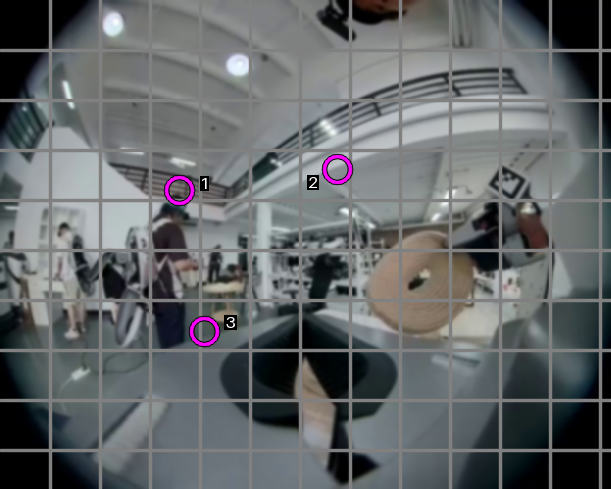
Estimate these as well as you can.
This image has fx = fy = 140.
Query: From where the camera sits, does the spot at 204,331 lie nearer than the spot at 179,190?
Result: Yes
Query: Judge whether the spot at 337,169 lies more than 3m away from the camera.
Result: No
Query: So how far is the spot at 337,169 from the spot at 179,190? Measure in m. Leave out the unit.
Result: 4.66
